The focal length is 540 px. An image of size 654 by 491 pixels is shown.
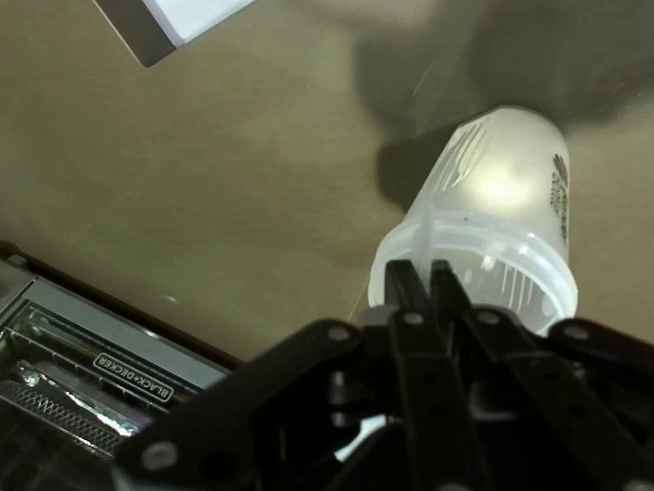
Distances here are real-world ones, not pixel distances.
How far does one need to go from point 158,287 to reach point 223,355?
0.118 meters

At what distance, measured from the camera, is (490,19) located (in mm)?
282

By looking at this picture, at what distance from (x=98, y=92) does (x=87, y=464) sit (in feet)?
1.253

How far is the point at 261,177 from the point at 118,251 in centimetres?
24.8

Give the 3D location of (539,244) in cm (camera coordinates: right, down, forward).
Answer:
(8.4, 0.0, 21.3)

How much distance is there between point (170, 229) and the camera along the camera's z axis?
1.721ft

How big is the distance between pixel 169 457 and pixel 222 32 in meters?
0.325

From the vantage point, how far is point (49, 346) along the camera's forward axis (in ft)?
1.984

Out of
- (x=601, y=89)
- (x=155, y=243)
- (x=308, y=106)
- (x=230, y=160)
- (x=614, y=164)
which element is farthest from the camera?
(x=155, y=243)

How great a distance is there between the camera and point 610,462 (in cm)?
7.4

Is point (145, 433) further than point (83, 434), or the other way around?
point (83, 434)

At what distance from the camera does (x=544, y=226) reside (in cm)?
22.6

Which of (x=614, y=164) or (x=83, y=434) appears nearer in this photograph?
(x=614, y=164)

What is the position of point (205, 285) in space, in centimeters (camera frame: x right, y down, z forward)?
(-12.9, 4.2, 56.8)

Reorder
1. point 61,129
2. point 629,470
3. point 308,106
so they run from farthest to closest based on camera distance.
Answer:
point 61,129 → point 308,106 → point 629,470

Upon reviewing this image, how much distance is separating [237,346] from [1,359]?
0.852 feet

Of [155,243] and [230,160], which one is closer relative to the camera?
[230,160]

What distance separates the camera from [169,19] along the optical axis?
36.5 centimetres

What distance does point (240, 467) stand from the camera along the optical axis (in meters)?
0.085

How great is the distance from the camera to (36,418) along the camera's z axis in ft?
1.871

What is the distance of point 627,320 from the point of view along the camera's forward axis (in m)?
0.374

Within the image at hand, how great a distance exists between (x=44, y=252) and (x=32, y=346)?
119 mm

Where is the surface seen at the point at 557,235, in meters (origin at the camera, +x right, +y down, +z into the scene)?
(0.098, -0.004, 0.229)
